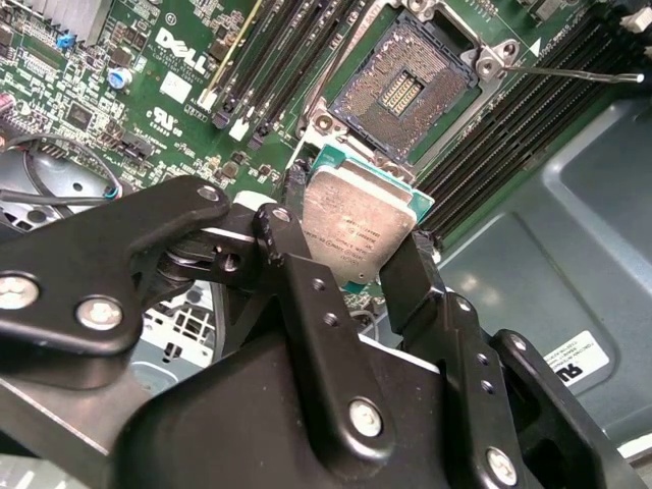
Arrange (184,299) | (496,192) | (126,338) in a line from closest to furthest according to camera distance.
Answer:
(126,338), (496,192), (184,299)

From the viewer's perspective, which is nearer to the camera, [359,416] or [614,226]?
[359,416]

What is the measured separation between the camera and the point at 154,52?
0.198 m

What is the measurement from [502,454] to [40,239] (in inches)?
3.43

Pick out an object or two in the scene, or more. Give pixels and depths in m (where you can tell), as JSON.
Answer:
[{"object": "cpu", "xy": [358, 220], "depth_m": 0.146}, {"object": "thin metal rod", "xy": [582, 73]}, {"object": "green circuit board", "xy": [153, 113], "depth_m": 0.215}]

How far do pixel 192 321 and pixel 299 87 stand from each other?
178mm

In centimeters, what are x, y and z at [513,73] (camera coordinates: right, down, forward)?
(9.5, -8.4, 20.0)

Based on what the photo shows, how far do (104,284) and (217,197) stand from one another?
4.6 centimetres

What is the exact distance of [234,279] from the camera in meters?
0.113

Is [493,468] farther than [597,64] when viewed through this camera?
No

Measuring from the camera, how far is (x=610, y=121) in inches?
8.26

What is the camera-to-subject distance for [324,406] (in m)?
0.062

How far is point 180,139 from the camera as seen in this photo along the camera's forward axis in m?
0.223

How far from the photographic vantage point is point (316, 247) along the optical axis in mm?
149

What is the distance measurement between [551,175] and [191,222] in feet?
0.673

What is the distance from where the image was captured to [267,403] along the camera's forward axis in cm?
6.5

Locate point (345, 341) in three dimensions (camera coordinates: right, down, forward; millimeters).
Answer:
(4, 19, 76)

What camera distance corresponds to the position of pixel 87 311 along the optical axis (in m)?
0.061
